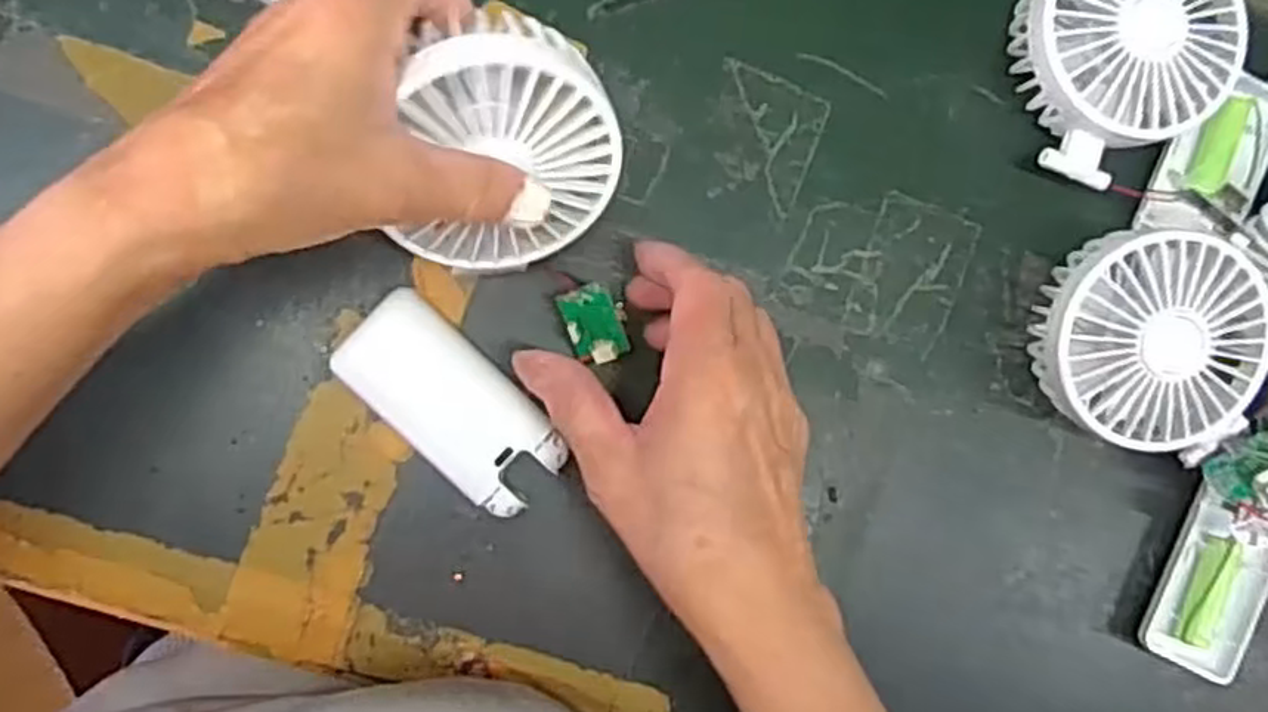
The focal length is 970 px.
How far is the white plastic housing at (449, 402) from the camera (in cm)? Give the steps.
Opposite edges: (344, 338), (527, 508)
Real span ≈ 9.7 cm
Span in the image = sqrt((527 - 344)^2 + (508 - 338)^2) = 250 px
Distance = focal length * real span / span in the image = 970 * 9.7 / 250 = 37.6 cm
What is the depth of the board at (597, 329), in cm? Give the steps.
Opposite edges: (582, 285), (611, 362)
Real span ≈ 3.2 cm
Span in the image = sqrt((611 - 582)^2 + (362 - 285)^2) = 82 px
Distance = focal length * real span / span in the image = 970 * 3.2 / 82 = 37.9 cm
